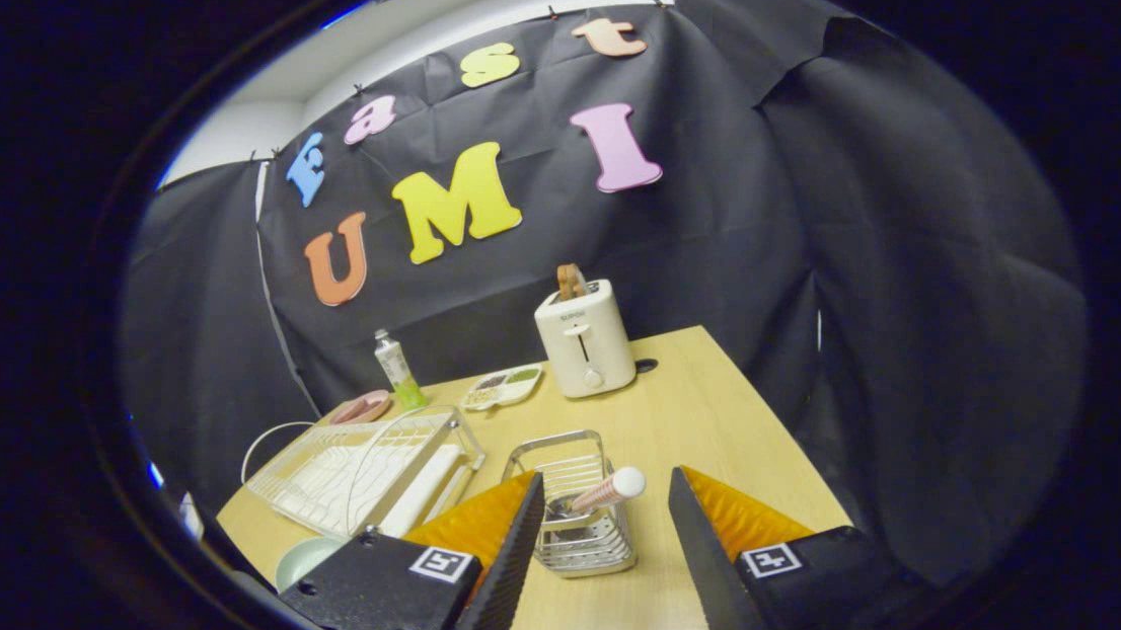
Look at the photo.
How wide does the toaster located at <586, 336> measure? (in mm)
I'd put it at 124 mm.
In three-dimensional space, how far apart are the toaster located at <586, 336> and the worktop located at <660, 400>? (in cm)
The distance is about 14.4 cm.
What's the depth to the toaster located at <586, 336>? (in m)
That's 0.457 m.
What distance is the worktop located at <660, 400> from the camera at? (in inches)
Somewhere near 17.2 in.
